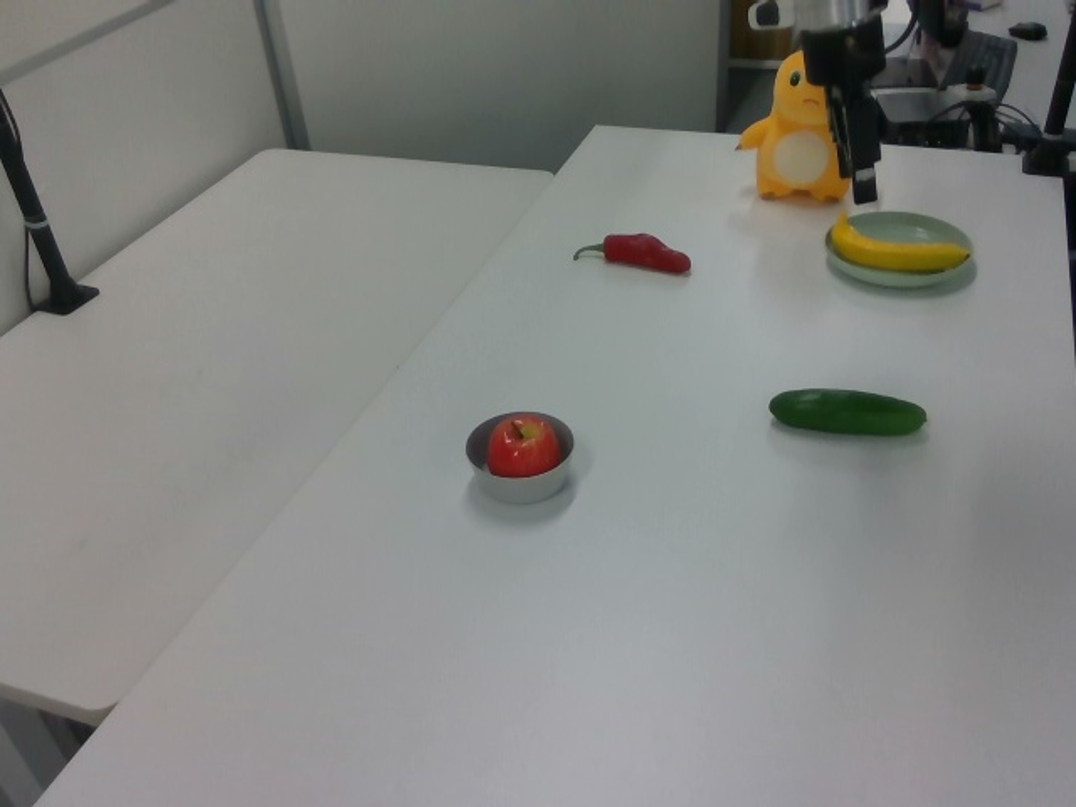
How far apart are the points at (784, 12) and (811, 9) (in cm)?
3.7
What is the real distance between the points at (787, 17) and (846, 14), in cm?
6.1
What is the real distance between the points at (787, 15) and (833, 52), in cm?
5.8
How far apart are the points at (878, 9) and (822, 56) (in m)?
0.06
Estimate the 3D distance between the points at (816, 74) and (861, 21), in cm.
6.1
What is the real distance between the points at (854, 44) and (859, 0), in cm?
3.9
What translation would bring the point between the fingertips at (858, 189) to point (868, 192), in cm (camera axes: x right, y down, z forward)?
-0.7, 1.4, -5.3
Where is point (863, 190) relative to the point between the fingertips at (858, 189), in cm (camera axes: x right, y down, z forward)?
-1.2, 1.3, -5.6
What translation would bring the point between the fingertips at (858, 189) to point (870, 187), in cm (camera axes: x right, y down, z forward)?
-0.7, 1.0, -5.8
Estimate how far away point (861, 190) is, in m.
1.00
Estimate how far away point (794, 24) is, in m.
0.98
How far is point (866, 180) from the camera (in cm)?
99.5
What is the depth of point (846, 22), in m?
0.94
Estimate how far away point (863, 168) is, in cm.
98.8
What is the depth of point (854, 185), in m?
1.00
